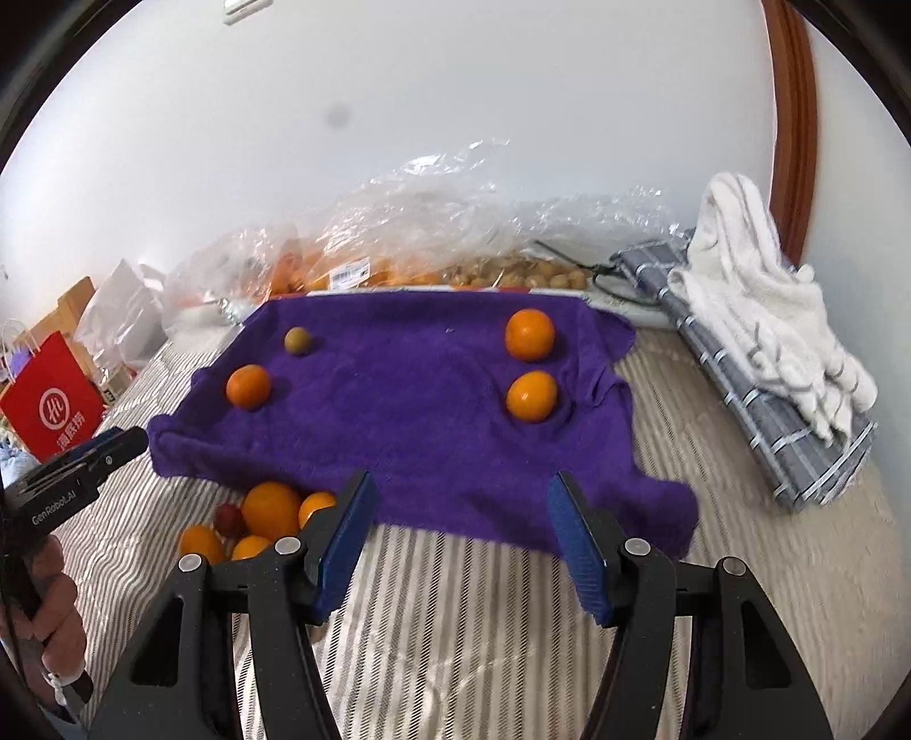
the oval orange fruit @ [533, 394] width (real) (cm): 3.1
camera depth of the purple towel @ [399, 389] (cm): 27.1
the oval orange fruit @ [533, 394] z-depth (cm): 22.4
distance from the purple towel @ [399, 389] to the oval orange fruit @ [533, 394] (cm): 10.5
